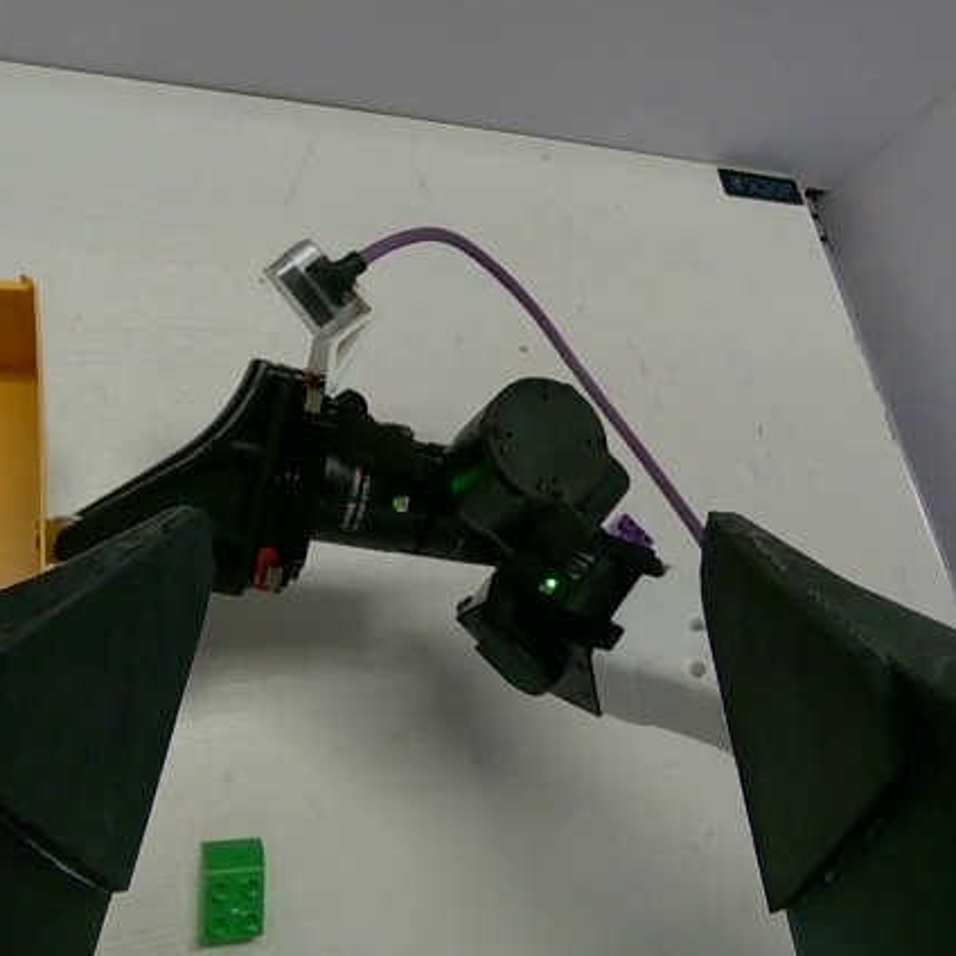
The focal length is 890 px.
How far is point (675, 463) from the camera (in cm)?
72.1
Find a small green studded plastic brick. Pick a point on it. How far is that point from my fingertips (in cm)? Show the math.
Where the fingertips would meet: at (451, 529), depth ≈ 14.9 cm
Small green studded plastic brick: at (233, 862), depth ≈ 47.4 cm
Ahead = object depth − fingertip depth = 47.4 − 14.9 = 32.5 cm
Right of the fingertips ≈ -13.0 cm
Down from the fingertips ≈ 21.6 cm
Straight-line distance = √(ahead² + right² + down²) = √(32.5² + (-13.0)² + 21.6²) = 41.1 cm
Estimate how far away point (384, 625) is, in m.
0.57
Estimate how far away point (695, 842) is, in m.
0.60
